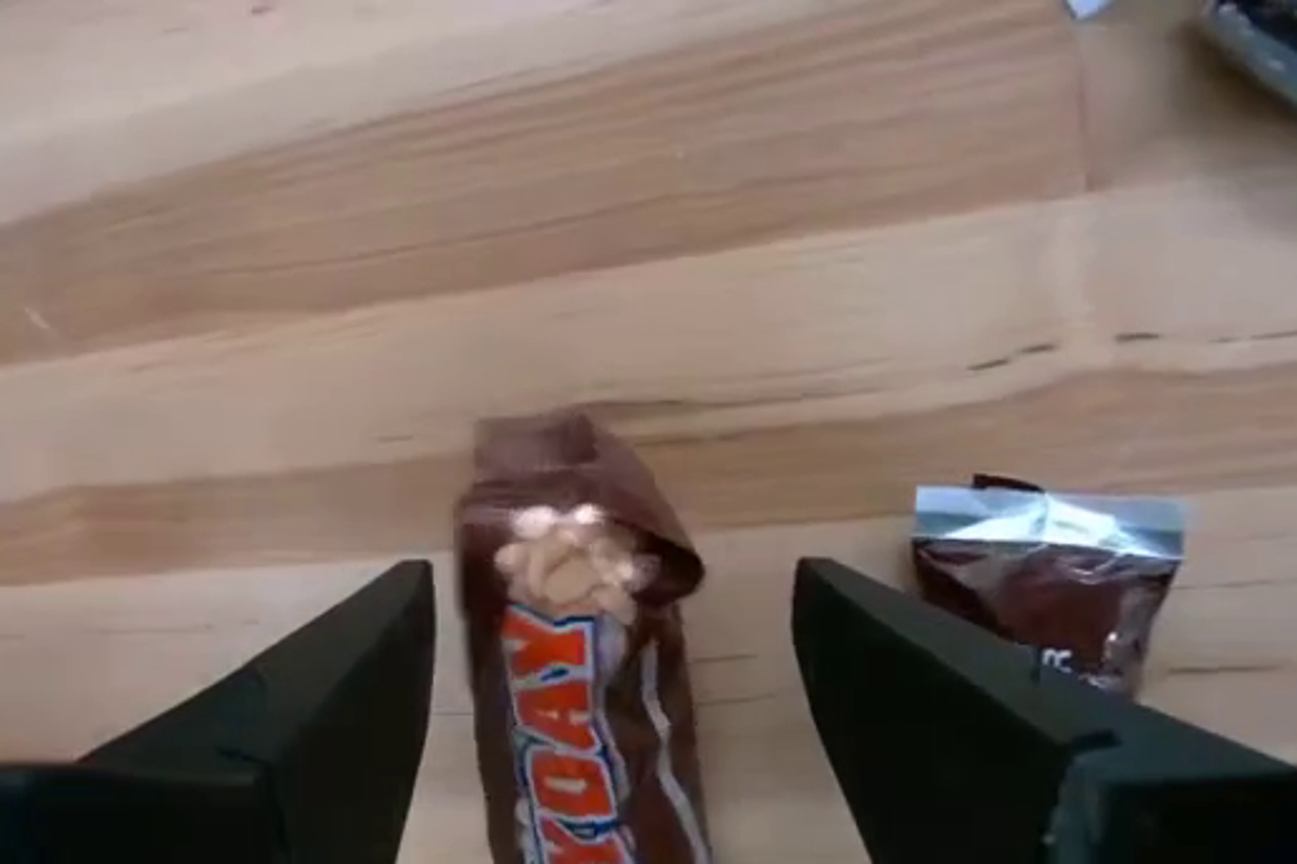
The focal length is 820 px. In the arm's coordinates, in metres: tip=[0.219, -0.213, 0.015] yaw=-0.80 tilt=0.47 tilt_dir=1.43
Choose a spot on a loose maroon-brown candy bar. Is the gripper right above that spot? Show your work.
Loose maroon-brown candy bar: pixel (580, 681)
Going straight down, the gripper lands at: (629, 591)
Gap right in the picture ≈ -0.004 m
Gap up in the picture ≈ -0.010 m
Picture right, in the arm's axes = (cos(yaw), sin(yaw)) = (cos(-0.80), sin(-0.80)) = (0.697, -0.717)
Picture up, in the arm's axes = (-sin(yaw), cos(yaw)) = (0.717, 0.697)
Move = gap right * picture right + gap up * picture up = -0.004 * (0.697, -0.717) + (-0.010) * (0.717, 0.697) = (-0.010, -0.004) m
New position = tip + move = (0.219, -0.213) + (-0.010, -0.004) = (0.209, -0.217) m
Distance to move = sqrt((-0.010)^2 + (-0.004)^2) = 0.011 m
Lined up (within 0.02 m)? 0.011 < 0.02, so yes
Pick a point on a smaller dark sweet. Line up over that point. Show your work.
Smaller dark sweet: pixel (1051, 580)
Going straight down, the gripper lands at: (629, 591)
Gap right in the picture ≈ 0.054 m
Gap up in the picture ≈ 0.002 m
Picture right, in the arm's axes = (cos(yaw), sin(yaw)) = (cos(-0.80), sin(-0.80)) = (0.697, -0.717)
Picture up, in the arm's axes = (-sin(yaw), cos(yaw)) = (0.717, 0.697)
Move = gap right * picture right + gap up * picture up = 0.054 * (0.697, -0.717) + 0.002 * (0.717, 0.697) = (0.039, -0.037) m
New position = tip + move = (0.219, -0.213) + (0.039, -0.037) = (0.258, -0.250) m
Distance to move = sqrt(0.039^2 + (-0.037)^2) = 0.054 m
Lined up to begin with (within 0.02 m)? 0.054 >= 0.02, so no
